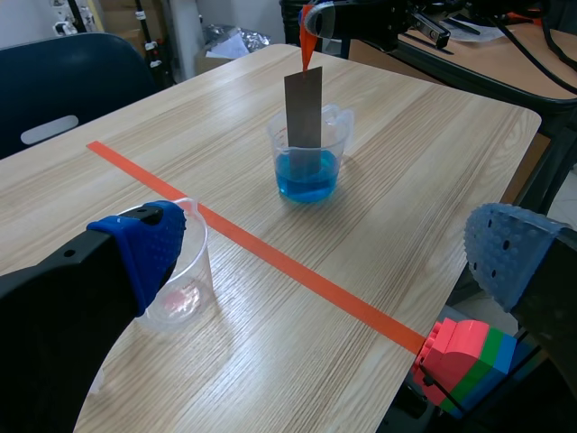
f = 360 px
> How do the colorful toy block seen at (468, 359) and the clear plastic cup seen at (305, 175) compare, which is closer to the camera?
The colorful toy block is in front.
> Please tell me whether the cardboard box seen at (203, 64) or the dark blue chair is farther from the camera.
Probably the cardboard box.
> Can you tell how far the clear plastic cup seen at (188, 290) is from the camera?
The camera is 11 inches from the clear plastic cup seen at (188, 290).
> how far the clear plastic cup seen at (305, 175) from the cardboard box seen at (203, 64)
Best guess: 81 inches.
